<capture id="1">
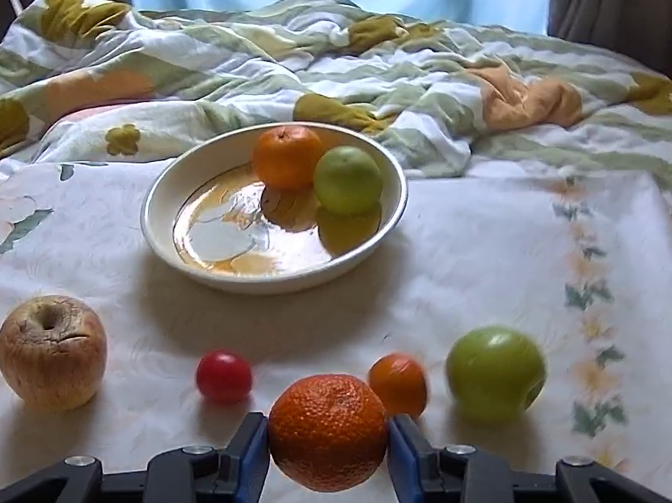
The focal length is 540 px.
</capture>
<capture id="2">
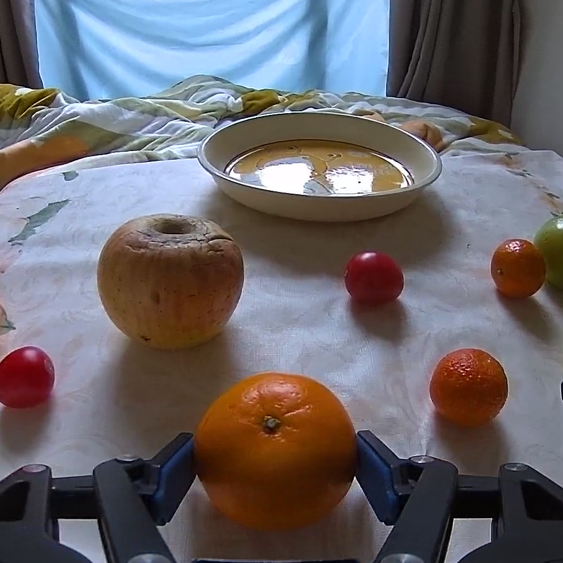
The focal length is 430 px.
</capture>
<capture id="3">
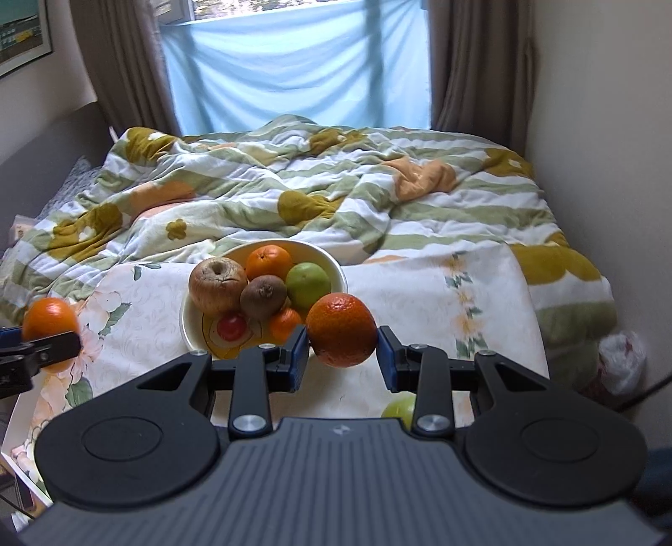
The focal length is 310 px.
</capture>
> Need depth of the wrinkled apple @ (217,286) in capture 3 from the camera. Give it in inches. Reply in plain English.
12.3 inches from the camera.
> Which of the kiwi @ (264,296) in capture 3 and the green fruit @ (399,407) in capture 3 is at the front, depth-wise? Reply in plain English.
Going with the green fruit.
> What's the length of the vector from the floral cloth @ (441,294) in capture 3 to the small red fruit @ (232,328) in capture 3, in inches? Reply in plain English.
Estimated: 9.5 inches.
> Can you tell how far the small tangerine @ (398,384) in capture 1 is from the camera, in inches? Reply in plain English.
About 10.6 inches.
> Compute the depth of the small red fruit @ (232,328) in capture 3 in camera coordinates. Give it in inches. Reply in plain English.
It's about 12.5 inches away.
